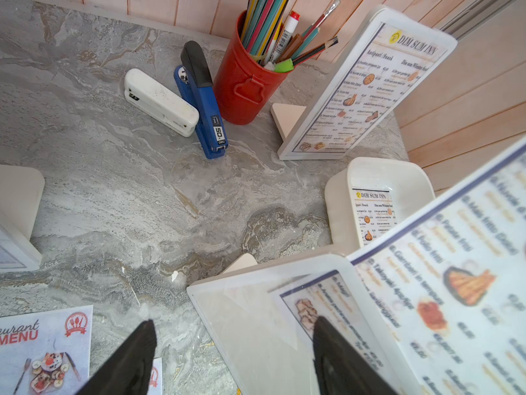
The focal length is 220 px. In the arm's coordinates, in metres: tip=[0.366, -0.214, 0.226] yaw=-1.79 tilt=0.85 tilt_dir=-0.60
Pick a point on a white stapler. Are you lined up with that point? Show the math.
White stapler: pixel (159, 102)
Where the gripper would land if lowered vertically: (169, 293)
Error right in the picture ≈ -0.037 m
Error up in the picture ≈ 0.225 m
Picture right, in the arm's axes = (cos(yaw), sin(yaw)) = (cos(-1.79), sin(-1.79)) = (-0.217, -0.976)
Picture up, in the arm's axes = (-sin(yaw), cos(yaw)) = (0.976, -0.217)
Move = error right × picture right + error up × picture up = -0.037 × (-0.217, -0.976) + 0.225 × (0.976, -0.217) = (0.228, -0.013) m
New position = tip + move = (0.366, -0.214) + (0.228, -0.013) = (0.594, -0.227) m
Length of the move = √(0.228² + (-0.013)²) = 0.228 m
Lined up (within 0.02 m)? 0.228 ≥ 0.02, so no
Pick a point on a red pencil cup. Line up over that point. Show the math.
Red pencil cup: pixel (244, 85)
Where the gripper would land if lowered vertically: (169, 293)
Error right in the picture ≈ 0.066 m
Error up in the picture ≈ 0.249 m
Picture right, in the arm's axes = (cos(yaw), sin(yaw)) = (cos(-1.79), sin(-1.79)) = (-0.217, -0.976)
Picture up, in the arm's axes = (-sin(yaw), cos(yaw)) = (0.976, -0.217)
Move = error right × picture right + error up × picture up = 0.066 × (-0.217, -0.976) + 0.249 × (0.976, -0.217) = (0.229, -0.118) m
New position = tip + move = (0.366, -0.214) + (0.229, -0.118) = (0.595, -0.332) m
Length of the move = √(0.229² + (-0.118)²) = 0.258 m
Lined up to begin with (within 0.02 m)? 0.258 ≥ 0.02, so no
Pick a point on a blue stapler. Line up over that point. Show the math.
Blue stapler: pixel (204, 109)
Where the gripper would land if lowered vertically: (169, 293)
Error right in the picture ≈ 0.022 m
Error up in the picture ≈ 0.227 m
Picture right, in the arm's axes = (cos(yaw), sin(yaw)) = (cos(-1.79), sin(-1.79)) = (-0.217, -0.976)
Picture up, in the arm's axes = (-sin(yaw), cos(yaw)) = (0.976, -0.217)
Move = error right × picture right + error up × picture up = 0.022 × (-0.217, -0.976) + 0.227 × (0.976, -0.217) = (0.217, -0.071) m
New position = tip + move = (0.366, -0.214) + (0.217, -0.071) = (0.583, -0.285) m
Length of the move = √(0.217² + (-0.071)²) = 0.228 m
Lined up to begin with (within 0.02 m)? 0.228 ≥ 0.02, so no
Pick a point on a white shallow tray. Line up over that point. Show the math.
White shallow tray: pixel (341, 191)
Where the gripper would land if lowered vertically: (169, 293)
Error right in the picture ≈ 0.253 m
Error up in the picture ≈ 0.142 m
Picture right, in the arm's axes = (cos(yaw), sin(yaw)) = (cos(-1.79), sin(-1.79)) = (-0.217, -0.976)
Picture up, in the arm's axes = (-sin(yaw), cos(yaw)) = (0.976, -0.217)
Move = error right × picture right + error up × picture up = 0.253 × (-0.217, -0.976) + 0.142 × (0.976, -0.217) = (0.084, -0.278) m
New position = tip + move = (0.366, -0.214) + (0.084, -0.278) = (0.450, -0.492) m
Length of the move = √(0.084² + (-0.278)²) = 0.290 m
Lined up to begin with (within 0.02 m)? 0.290 ≥ 0.02, so no
